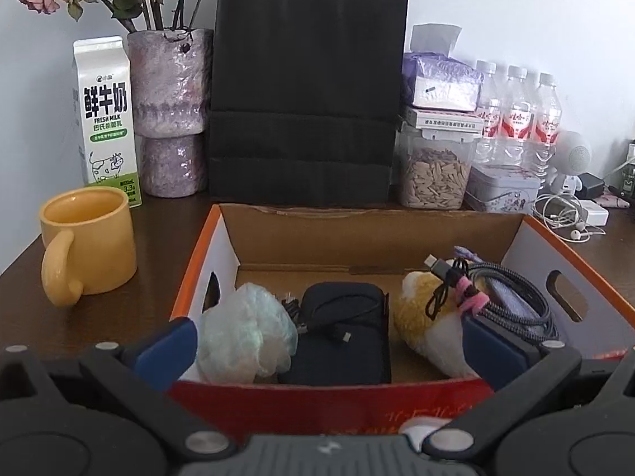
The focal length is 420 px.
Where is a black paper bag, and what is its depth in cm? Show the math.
Position in the image: (306, 85)
Edges: (210, 81), (400, 96)
Span in pixels = sqrt((400 - 210)^2 + (96 - 81)^2) = 191 px
True span: about 25.1 cm
Distance = focal length * true span / span in pixels = 420 * 25.1 / 191 = 55.2 cm
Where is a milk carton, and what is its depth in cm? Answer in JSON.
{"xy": [104, 119], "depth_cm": 46.0}
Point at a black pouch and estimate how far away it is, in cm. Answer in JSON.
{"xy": [345, 337], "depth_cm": 26.8}
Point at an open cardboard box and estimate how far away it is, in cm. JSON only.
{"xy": [333, 409], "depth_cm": 19.3}
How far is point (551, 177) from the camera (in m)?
0.687
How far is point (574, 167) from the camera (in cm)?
65.2
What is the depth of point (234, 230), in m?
0.392
